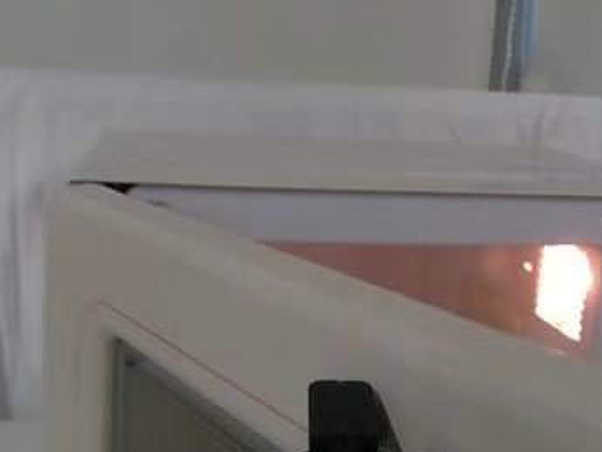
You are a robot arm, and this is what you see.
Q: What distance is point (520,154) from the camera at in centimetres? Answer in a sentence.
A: From the viewpoint of this photo, point (520,154) is 60.8 centimeters away.
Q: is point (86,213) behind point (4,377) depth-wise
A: No
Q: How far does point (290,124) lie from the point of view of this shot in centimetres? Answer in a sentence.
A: The distance between the lens and point (290,124) is 67.1 centimeters.
